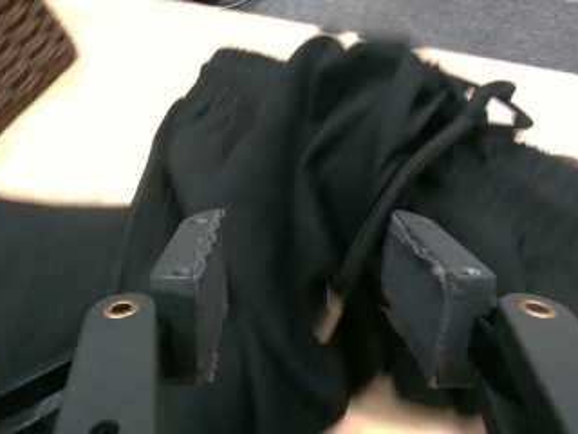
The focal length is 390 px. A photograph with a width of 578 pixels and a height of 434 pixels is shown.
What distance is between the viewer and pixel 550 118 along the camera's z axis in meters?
0.234

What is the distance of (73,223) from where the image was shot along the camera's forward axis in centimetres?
24.3

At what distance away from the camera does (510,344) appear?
0.204ft

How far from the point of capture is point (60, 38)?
0.301 metres

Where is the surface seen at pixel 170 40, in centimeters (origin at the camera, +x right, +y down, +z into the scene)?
(-9.7, -14.5, 31.8)

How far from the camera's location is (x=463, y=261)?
2.98 inches

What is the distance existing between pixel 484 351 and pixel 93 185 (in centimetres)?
25.5

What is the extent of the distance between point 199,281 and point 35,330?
7.60 inches

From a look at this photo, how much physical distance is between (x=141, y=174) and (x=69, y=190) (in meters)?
0.055

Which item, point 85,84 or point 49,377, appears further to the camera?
point 85,84

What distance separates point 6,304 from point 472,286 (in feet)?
0.822

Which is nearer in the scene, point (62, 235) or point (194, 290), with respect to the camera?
point (194, 290)

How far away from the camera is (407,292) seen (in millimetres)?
88

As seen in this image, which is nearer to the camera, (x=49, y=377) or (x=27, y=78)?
(x=49, y=377)

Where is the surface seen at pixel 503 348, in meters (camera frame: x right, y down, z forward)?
(0.034, 0.021, 0.064)

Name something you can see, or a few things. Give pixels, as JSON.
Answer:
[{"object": "drawstring", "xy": [394, 188]}]

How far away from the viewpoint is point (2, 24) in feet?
0.863

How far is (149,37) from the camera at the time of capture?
325 millimetres
